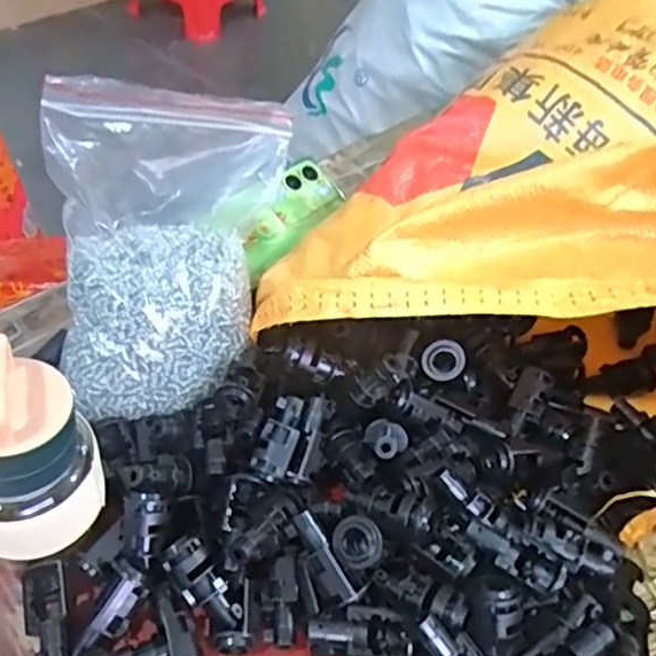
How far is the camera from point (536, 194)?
371mm

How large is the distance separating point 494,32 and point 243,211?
2.208 ft

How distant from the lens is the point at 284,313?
0.384m

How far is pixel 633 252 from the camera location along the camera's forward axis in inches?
16.22

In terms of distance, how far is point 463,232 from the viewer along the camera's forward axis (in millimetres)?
396

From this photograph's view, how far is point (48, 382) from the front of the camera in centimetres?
30.6

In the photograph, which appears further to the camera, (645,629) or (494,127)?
(494,127)

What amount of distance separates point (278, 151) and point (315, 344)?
140 mm

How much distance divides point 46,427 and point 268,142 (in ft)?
0.817

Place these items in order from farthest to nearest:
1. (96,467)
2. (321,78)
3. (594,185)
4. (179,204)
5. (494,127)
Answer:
(321,78) → (494,127) → (179,204) → (594,185) → (96,467)

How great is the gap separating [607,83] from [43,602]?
0.557 m

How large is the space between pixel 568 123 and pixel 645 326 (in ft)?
0.575

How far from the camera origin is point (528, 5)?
0.918 meters

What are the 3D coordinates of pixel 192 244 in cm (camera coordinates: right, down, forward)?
(-8.7, -5.3, 40.8)

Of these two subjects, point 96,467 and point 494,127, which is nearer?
point 96,467

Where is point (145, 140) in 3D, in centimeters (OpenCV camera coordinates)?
(-11.1, -11.2, 38.5)

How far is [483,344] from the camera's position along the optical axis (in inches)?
17.92

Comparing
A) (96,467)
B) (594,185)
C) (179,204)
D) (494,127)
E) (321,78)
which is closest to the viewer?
(96,467)

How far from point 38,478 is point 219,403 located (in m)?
0.114

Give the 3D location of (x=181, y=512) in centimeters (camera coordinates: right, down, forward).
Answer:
(-8.6, 10.7, 36.4)

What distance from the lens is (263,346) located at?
427 mm

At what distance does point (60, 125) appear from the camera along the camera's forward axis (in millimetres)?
355

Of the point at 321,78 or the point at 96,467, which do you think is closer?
the point at 96,467
